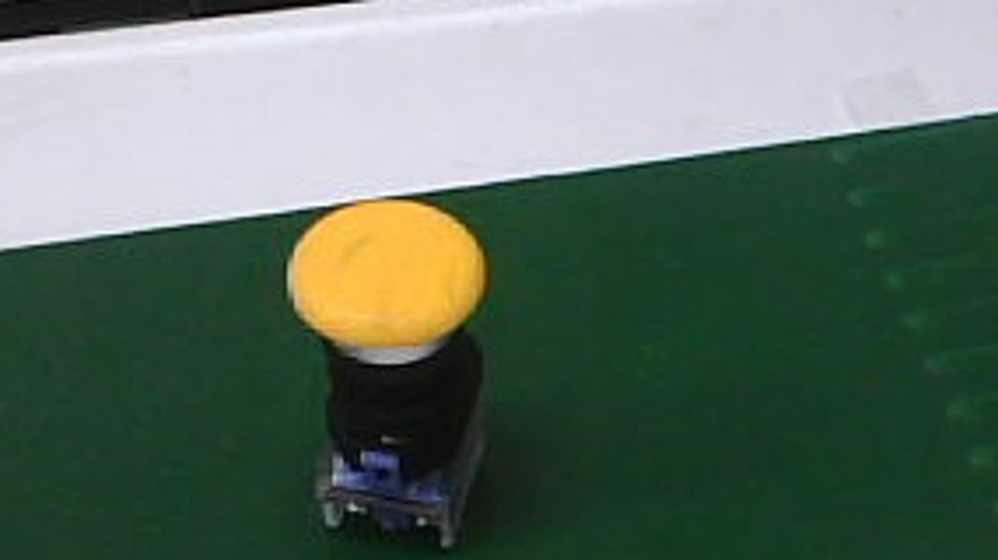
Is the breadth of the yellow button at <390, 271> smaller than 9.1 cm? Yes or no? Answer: yes
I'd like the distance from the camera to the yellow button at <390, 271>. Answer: 32.3 cm
